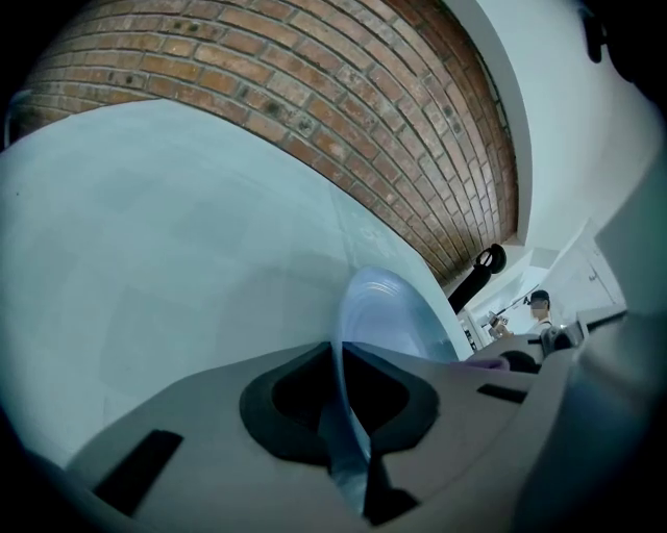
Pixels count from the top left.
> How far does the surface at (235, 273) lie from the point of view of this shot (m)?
Approximately 0.108 meters
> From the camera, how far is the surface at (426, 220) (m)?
Approximately 0.632 meters
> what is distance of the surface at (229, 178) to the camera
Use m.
Approximately 0.164 meters
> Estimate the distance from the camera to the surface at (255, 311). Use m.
Approximately 0.103 meters
